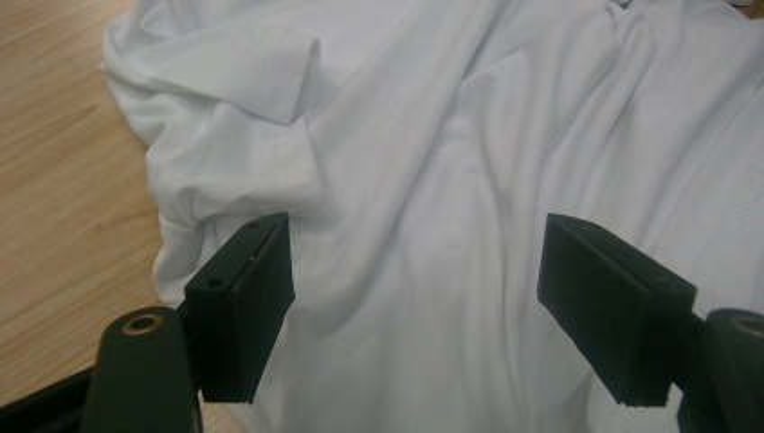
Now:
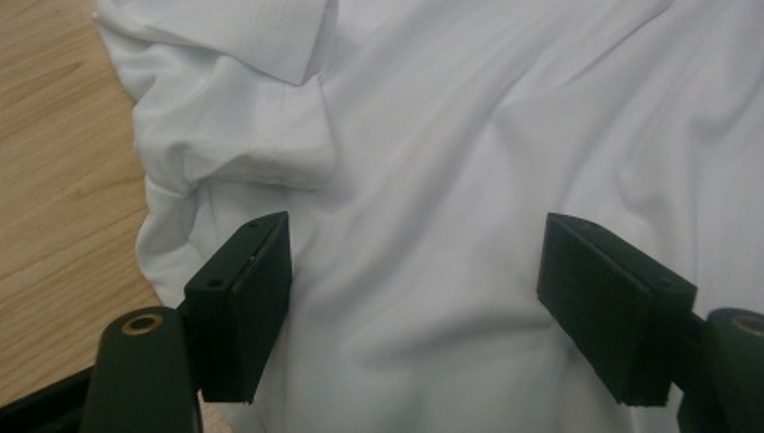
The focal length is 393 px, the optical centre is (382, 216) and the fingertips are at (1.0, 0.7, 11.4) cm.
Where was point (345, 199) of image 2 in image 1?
[333, 224]
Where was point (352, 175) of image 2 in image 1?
[338, 204]
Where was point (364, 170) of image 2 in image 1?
[349, 199]
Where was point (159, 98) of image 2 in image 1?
[168, 143]
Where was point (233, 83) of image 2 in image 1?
[231, 127]
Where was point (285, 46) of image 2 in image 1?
[275, 91]
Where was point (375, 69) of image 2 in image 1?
[357, 107]
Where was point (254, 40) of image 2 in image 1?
[248, 88]
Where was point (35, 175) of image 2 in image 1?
[59, 211]
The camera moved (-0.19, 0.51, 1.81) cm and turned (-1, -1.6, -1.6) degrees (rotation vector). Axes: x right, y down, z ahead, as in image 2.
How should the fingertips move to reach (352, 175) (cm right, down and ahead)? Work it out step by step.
In image 1: (338, 204)
Lens distortion: small
Corrected for the turn = (338, 204) rotated by (1, 1.6, 1.6) degrees = (349, 196)
Parallax in y = 196 - 175 = 21 px
Pixels from centre = 196 - 216 = -20 px
Depth = (focal length * move down - pixels from centre * move ahead) / parallax = (393 * 0.51 - (-20) * 1.81) / 21 = (200.43 - (-36.2)) / 21 = 236.63 / 21 = 11.3 cm
Right of the camera = (x - centre x) * depth / focal length = (352 - 382) * 11.3 / 393 = -0.9 cm
Down from the camera = (y - centre y) * depth / focal length = (175 - 216) * 11.3 / 393 = -1.2 cm
Offset = (right, down, depth) - fingertips = (-0.9, -1.2, 11.3) - (1.0, 0.7, 11.4) = (-1.9, -1.9, -0.1) cm
Would the fingertips close on that exact spot? no
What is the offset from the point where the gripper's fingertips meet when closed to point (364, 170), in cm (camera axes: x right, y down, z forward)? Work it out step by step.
In image 1: (349, 199)
Lens distortion: small
Corrected for the turn = (349, 199) rotated by (1, 1.6, 1.6) degrees = (361, 191)
Parallax in y = 191 - 170 = 21 px
Pixels from centre = 191 - 216 = -25 px
Depth = (focal length * move down - pixels from centre * move ahead) / parallax = (393 * 0.51 - (-25) * 1.81) / 21 = (200.43 - (-45.25)) / 21 = 245.68 / 21 = 11.7 cm
Right of the camera = (x - centre x) * depth / focal length = (364 - 382) * 11.7 / 393 = -0.5 cm
Down from the camera = (y - centre y) * depth / focal length = (170 - 216) * 11.7 / 393 = -1.4 cm
Offset = (right, down, depth) - fingertips = (-0.5, -1.4, 11.7) - (1.0, 0.7, 11.4) = (-1.5, -2.1, 0.3) cm
Would the fingertips close on that exact spot? no
